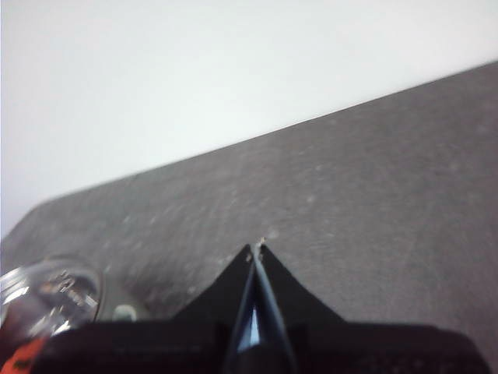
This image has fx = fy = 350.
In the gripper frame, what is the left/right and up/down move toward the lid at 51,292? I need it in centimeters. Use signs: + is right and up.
(-25.5, -21.2)
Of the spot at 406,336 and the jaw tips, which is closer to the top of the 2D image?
the jaw tips
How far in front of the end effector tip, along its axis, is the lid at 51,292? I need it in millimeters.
249
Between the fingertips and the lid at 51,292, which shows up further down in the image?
the lid at 51,292
